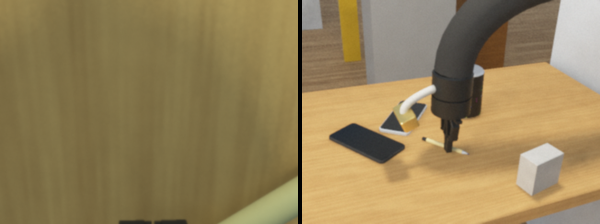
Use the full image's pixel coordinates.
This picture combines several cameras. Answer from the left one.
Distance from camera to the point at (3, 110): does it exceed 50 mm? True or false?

true

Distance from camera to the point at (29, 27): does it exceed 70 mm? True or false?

true

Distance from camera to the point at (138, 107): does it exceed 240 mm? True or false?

false

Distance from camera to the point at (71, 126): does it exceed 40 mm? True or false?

true

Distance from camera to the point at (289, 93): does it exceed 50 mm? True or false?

true

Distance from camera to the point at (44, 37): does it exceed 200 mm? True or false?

false

